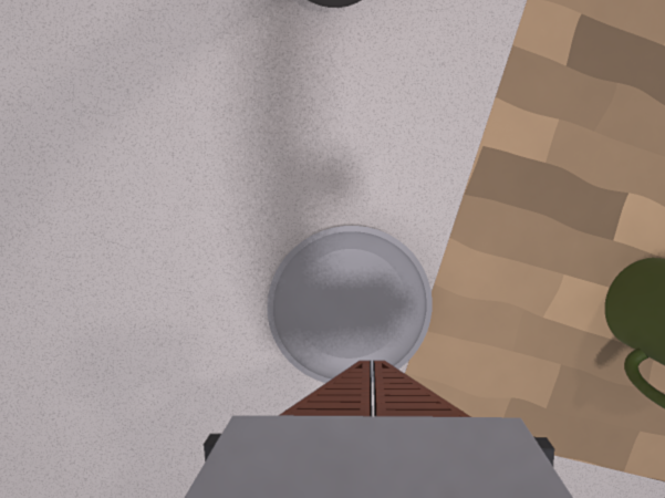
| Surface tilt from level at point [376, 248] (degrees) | 18 |
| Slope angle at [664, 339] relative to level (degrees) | 88 |
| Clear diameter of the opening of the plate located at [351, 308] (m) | 0.133 |
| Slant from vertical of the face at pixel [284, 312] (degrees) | 70 |
